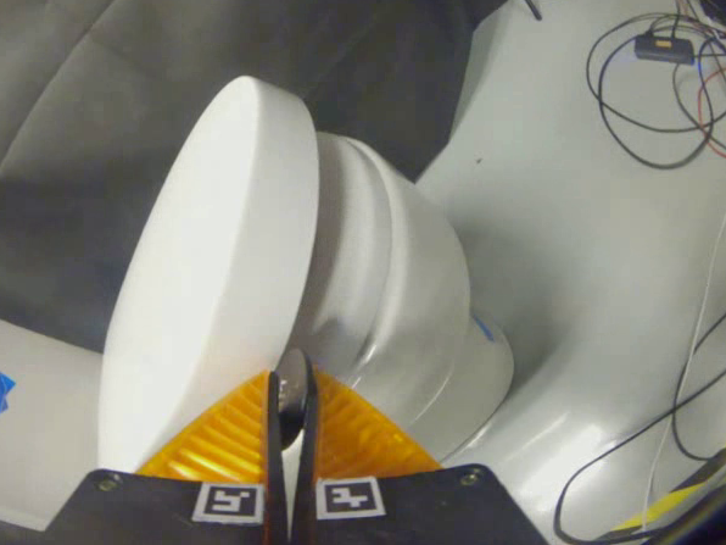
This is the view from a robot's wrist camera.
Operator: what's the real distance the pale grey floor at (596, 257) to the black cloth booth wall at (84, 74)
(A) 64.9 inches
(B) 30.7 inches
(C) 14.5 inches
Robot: (B) 30.7 inches
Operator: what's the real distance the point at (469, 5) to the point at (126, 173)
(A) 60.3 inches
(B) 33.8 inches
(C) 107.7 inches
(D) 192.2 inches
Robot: (B) 33.8 inches
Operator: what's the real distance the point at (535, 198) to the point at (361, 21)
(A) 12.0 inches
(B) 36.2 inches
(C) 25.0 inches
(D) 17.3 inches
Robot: (D) 17.3 inches
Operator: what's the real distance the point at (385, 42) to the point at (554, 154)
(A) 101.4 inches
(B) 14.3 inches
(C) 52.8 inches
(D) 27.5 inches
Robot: (B) 14.3 inches
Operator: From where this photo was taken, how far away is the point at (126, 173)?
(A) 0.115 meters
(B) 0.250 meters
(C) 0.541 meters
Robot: (C) 0.541 meters
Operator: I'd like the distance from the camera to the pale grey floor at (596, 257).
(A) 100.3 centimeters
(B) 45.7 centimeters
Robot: (B) 45.7 centimeters
